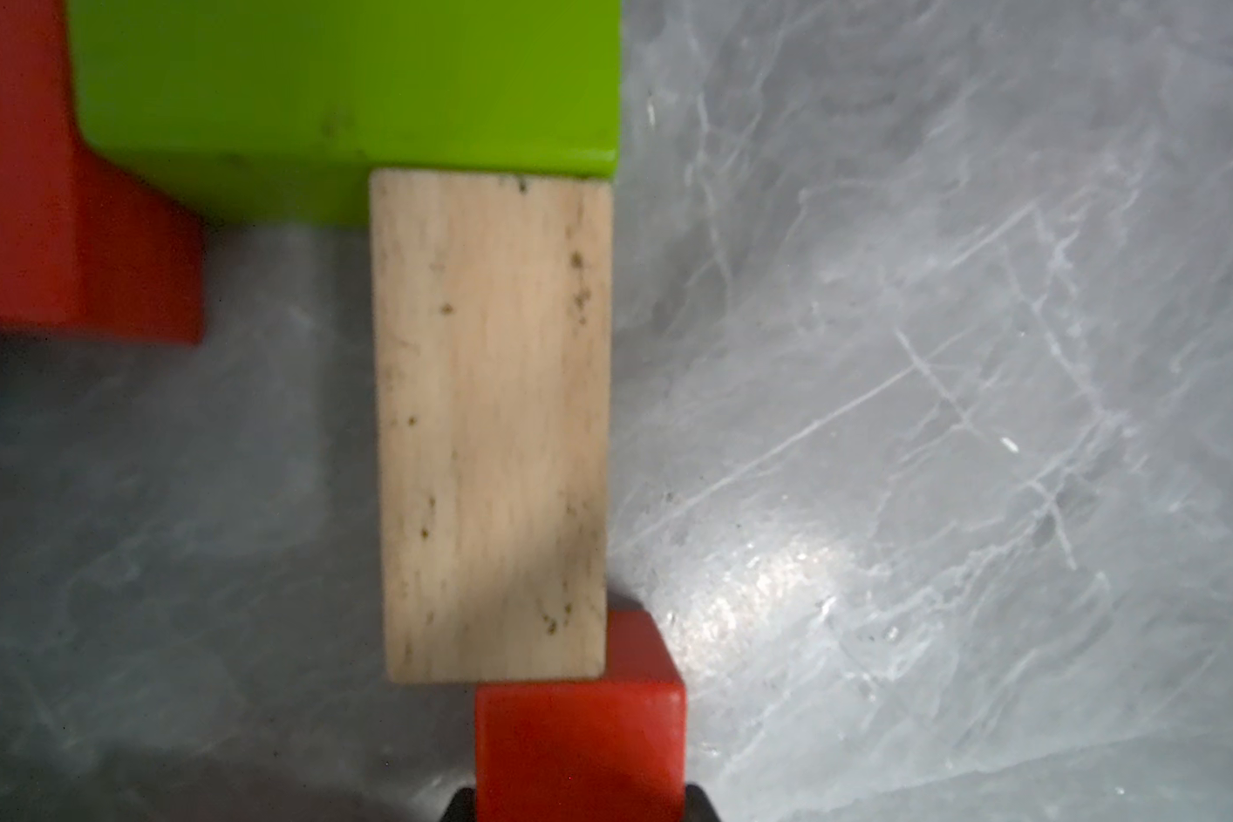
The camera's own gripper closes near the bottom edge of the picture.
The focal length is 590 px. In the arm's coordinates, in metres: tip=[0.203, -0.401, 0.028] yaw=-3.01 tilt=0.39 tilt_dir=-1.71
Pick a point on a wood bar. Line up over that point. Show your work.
Wood bar: at (494, 429)
Going straight down, the gripper lands at: (597, 814)
Offset right in the image ≈ -0.014 m
Offset up in the image ≈ 0.058 m
Image right, in the arm's axes = (cos(yaw), sin(yaw)) = (cos(-3.01), sin(-3.01)) = (-0.991, -0.131)
Image up, in the arm's axes = (-sin(yaw), cos(yaw)) = (0.131, -0.991)
Move = offset right * image right + offset up * image up = -0.014 * (-0.991, -0.131) + 0.058 * (0.131, -0.991) = (0.021, -0.056) m
New position = tip + move = (0.203, -0.401) + (0.021, -0.056) = (0.224, -0.457) m
Length of the move = sqrt(0.021^2 + (-0.056)^2) = 0.060 m
Lined up to begin with (within 0.02 m)? 0.060 >= 0.02, so no
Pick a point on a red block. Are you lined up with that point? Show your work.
Red block: at (581, 737)
Going straight down, the gripper lands at: (597, 814)
Offset right in the image ≈ -0.003 m
Offset up in the image ≈ 0.020 m
Image right, in the arm's axes = (cos(yaw), sin(yaw)) = (cos(-3.01), sin(-3.01)) = (-0.991, -0.131)
Image up, in the arm's axes = (-sin(yaw), cos(yaw)) = (0.131, -0.991)
Move = offset right * image right + offset up * image up = -0.003 * (-0.991, -0.131) + 0.020 * (0.131, -0.991) = (0.006, -0.019) m
New position = tip + move = (0.203, -0.401) + (0.006, -0.019) = (0.209, -0.420) m
Length of the move = sqrt(0.006^2 + (-0.019)^2) = 0.01992 m
Lined up (within 0.02 m)? 0.01992 < 0.02, so yes
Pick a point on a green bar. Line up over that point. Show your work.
Green bar: at (346, 66)
Going straight down, the gripper lands at: (597, 814)
Offset right in the image ≈ -0.030 m
Offset up in the image ≈ 0.097 m
Image right, in the arm's axes = (cos(yaw), sin(yaw)) = (cos(-3.01), sin(-3.01)) = (-0.991, -0.131)
Image up, in the arm's axes = (-sin(yaw), cos(yaw)) = (0.131, -0.991)
Move = offset right * image right + offset up * image up = -0.030 * (-0.991, -0.131) + 0.097 * (0.131, -0.991) = (0.042, -0.092) m
New position = tip + move = (0.203, -0.401) + (0.042, -0.092) = (0.245, -0.493) m
Length of the move = sqrt(0.042^2 + (-0.092)^2) = 0.101 m
Lined up to begin with (within 0.02 m)? 0.101 >= 0.02, so no
